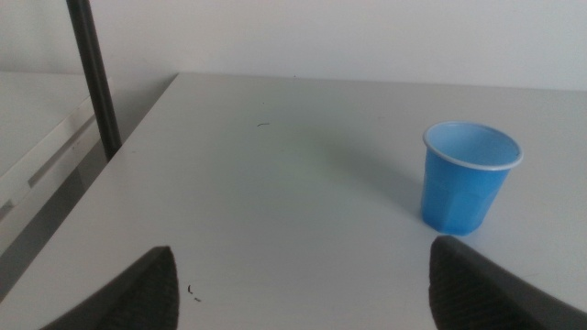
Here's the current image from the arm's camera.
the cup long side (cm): 9
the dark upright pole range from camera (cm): 42
